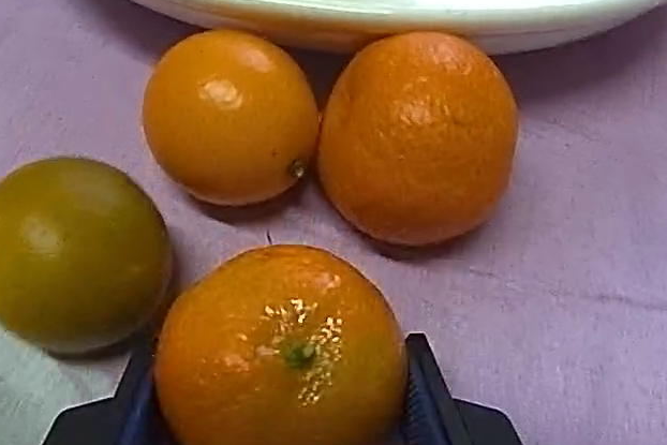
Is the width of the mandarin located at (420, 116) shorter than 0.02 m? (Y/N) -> N
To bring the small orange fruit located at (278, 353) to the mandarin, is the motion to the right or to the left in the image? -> right
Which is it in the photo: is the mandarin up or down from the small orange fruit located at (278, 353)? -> up
